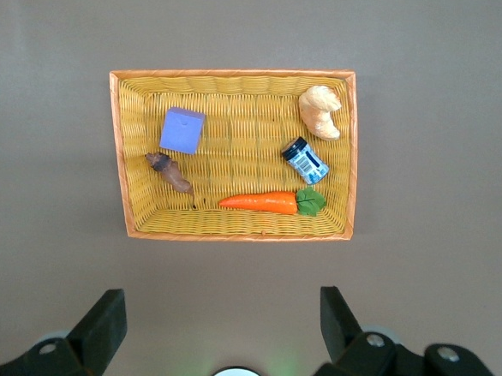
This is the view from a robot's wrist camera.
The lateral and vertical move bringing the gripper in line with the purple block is 0.089 m left and 0.087 m up.
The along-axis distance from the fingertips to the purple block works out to 0.387 m.
